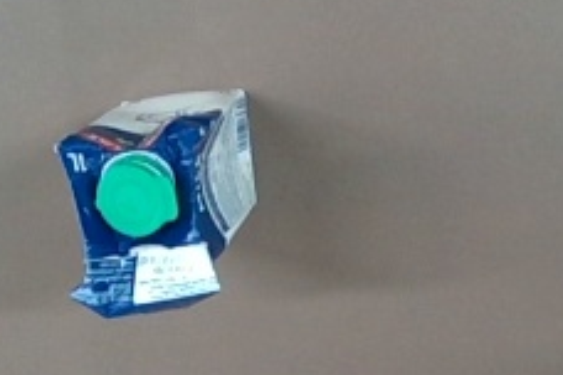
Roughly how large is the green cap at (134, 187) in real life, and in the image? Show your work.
Actual size ≈ 3.4 cm
Opposite edges: (129, 154), (143, 237)
Size in pixels = √((143 - 129)² + (237 - 154)²) = 84 px
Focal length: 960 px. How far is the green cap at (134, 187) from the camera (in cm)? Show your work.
Depth = focal length × actual size / size in pixels = 960 × 3.4 / 84 = 38.9 cm
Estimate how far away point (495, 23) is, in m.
0.565
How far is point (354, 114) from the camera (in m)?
0.578
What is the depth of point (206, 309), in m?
0.607
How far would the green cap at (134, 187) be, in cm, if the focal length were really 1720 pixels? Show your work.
Depth = focal length × actual size / size in pixels = 1720 × 3.4 / 84 = 69.6 cm
